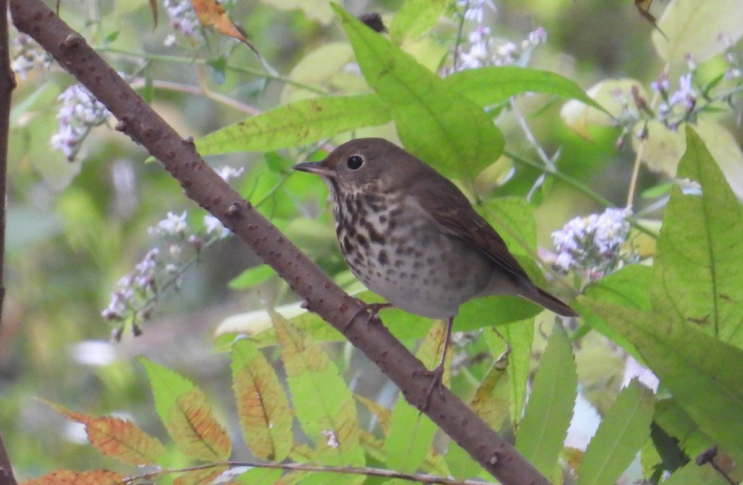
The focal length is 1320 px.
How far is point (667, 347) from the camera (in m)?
0.530
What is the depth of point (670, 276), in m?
0.573
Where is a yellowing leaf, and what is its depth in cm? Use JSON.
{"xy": [319, 396], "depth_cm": 60.6}
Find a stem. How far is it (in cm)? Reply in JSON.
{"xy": [204, 62], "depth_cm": 79.1}
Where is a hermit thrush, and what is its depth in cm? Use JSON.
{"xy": [418, 234], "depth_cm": 82.1}
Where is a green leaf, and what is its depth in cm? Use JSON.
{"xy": [296, 125], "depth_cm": 67.4}
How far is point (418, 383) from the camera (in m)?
0.596
